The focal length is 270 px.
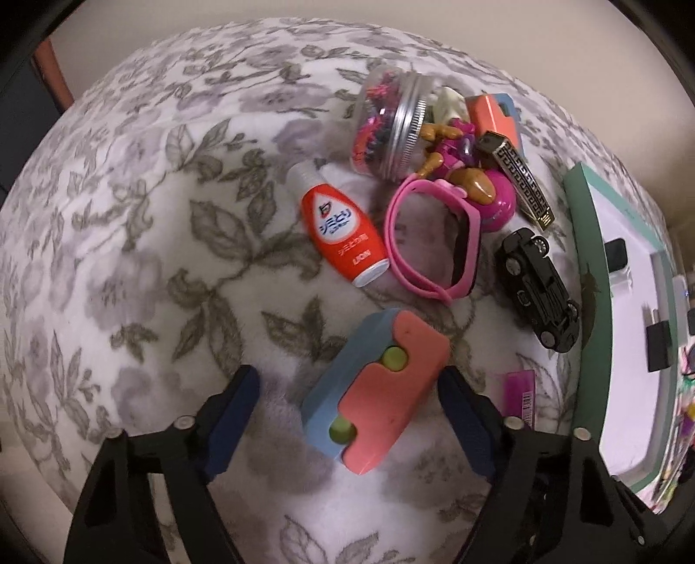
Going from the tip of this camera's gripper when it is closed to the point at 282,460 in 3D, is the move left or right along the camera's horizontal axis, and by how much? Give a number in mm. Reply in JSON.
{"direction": "left", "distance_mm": 31}

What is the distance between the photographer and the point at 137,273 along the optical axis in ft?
0.411

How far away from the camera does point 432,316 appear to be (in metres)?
0.133

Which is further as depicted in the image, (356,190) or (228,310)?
(356,190)

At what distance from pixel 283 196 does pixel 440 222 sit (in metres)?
0.093

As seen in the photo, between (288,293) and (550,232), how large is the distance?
19.3cm

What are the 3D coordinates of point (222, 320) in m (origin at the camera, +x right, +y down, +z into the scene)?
(-0.062, 0.011, 0.123)

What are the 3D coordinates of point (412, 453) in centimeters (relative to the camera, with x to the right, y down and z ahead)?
(3.3, 7.7, 11.4)

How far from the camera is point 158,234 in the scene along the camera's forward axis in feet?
0.435

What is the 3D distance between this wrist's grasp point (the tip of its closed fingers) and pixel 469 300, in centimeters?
7.6

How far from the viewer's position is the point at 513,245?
12.2 cm

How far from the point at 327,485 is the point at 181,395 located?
8.6cm

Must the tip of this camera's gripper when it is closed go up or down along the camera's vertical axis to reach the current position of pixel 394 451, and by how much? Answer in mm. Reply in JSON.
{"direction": "down", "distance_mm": 40}

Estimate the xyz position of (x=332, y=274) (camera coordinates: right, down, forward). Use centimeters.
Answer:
(-0.7, -1.2, 13.4)

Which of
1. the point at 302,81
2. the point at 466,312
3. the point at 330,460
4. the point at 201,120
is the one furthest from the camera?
the point at 302,81

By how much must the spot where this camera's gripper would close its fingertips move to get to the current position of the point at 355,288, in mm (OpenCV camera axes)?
(5, -40, 3)

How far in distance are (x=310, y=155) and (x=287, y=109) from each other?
61 millimetres

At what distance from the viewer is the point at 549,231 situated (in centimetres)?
15.7

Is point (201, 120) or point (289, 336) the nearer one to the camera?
point (289, 336)

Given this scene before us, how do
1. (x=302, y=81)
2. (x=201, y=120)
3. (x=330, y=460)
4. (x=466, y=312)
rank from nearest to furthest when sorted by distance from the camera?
(x=330, y=460) → (x=466, y=312) → (x=201, y=120) → (x=302, y=81)

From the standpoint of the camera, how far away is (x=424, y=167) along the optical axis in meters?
0.145

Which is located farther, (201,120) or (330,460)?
(201,120)

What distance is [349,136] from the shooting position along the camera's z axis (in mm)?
162

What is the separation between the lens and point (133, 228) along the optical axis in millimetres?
133

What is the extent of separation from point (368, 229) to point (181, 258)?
0.105m

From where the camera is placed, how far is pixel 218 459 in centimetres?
6.4

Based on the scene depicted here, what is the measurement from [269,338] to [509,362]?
132mm
